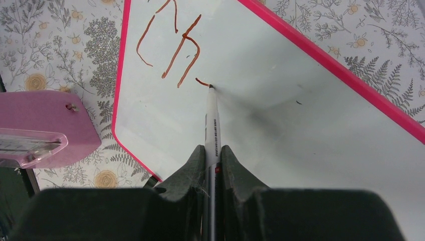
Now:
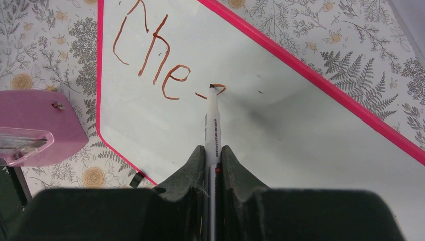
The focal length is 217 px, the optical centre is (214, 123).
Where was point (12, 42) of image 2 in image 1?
[27, 41]
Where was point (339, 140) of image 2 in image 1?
[388, 158]
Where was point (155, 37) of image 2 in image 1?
[184, 38]
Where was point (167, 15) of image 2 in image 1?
[200, 15]
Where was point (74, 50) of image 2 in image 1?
[89, 51]
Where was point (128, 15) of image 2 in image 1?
[156, 14]
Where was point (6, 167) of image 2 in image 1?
[18, 168]
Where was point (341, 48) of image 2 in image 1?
[366, 53]
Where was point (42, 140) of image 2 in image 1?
[56, 143]
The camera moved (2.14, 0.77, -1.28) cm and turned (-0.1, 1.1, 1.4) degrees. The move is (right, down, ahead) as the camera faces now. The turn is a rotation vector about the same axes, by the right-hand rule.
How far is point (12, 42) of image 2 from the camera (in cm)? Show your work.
Match in image 1: (27, 41)
Lens distortion: small
With the camera's turn undone = (27, 41) rotated by (0.1, -1.1, -1.4) degrees = (17, 44)
Disparity in x = 17 - 12 = 5 px, too small to triangulate
Depth ≈ 39.3 cm
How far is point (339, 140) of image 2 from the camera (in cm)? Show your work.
Match in image 1: (388, 158)
Lens distortion: small
With the camera's turn undone = (388, 158) rotated by (0.1, -1.1, -1.4) degrees = (382, 153)
Disparity in x = 382 - 339 = 43 px
Pixels from centre = 382 - 214 = 168 px
Depth = (focal length * move right - pixels from centre * move ahead) / disparity = (217 * 2.14 - 168 * (-1.28)) / 43 = (464.38 - (-215.04)) / 43 = 679.42 / 43 = 15.8 cm
